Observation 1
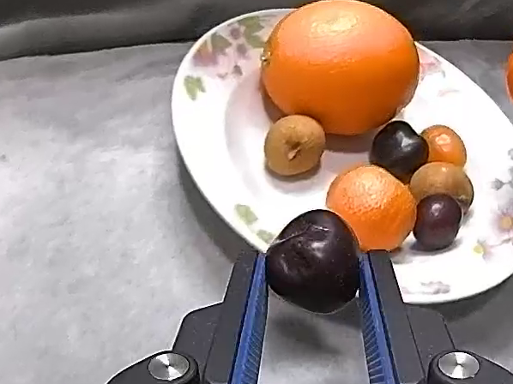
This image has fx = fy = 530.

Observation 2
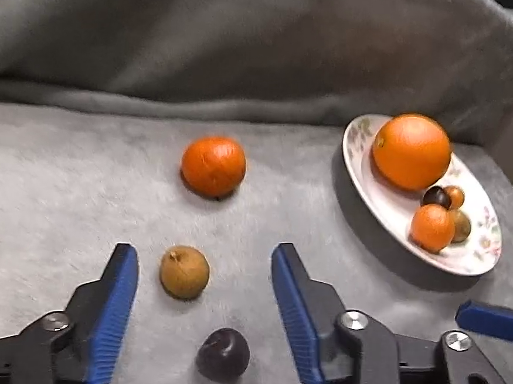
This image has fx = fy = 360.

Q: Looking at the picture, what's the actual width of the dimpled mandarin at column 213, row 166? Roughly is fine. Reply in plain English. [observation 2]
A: The width across the dimpled mandarin at column 213, row 166 works out to 4 centimeters.
